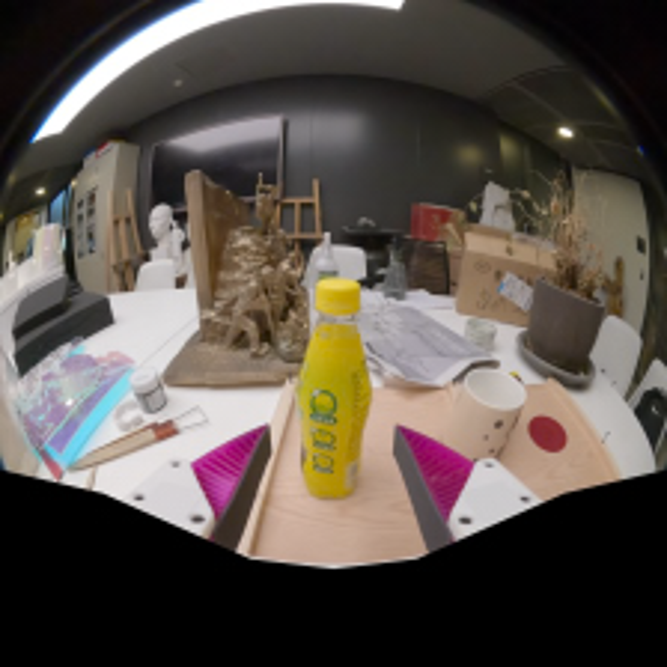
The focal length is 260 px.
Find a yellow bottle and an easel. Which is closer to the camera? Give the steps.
Yellow bottle: at (334, 391), depth ~ 18.6 cm
Easel: at (120, 266), depth ~ 189.9 cm
Comparison: 18.6 < 189.9
Closer: yellow bottle
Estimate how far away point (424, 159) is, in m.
2.001
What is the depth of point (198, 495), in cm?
7.4
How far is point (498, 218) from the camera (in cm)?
179.4
